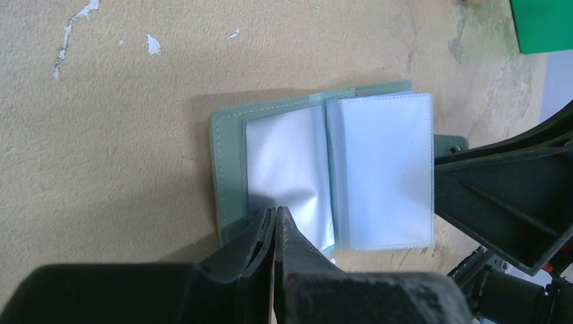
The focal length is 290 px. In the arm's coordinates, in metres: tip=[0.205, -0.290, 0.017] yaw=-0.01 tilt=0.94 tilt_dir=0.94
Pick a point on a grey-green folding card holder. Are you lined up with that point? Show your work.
Grey-green folding card holder: pixel (230, 119)
Where the gripper would land if it went straight down: (264, 209)
Error right in the image: about -0.022 m
Error up in the image: about 0.047 m
Image right, in the arm's axes = (cos(yaw), sin(yaw)) = (cos(-0.01), sin(-0.01)) = (1.000, -0.010)
Image up, in the arm's axes = (-sin(yaw), cos(yaw)) = (0.010, 1.000)
Move = error right * image right + error up * image up = -0.022 * (1.000, -0.010) + 0.047 * (0.010, 1.000) = (-0.022, 0.047) m
Goal = tip + move = (0.205, -0.290) + (-0.022, 0.047) = (0.183, -0.243) m
Distance to move = sqrt((-0.022)^2 + 0.047^2) = 0.052 m
Lined up (within 0.02 m)? 0.052 >= 0.02, so no
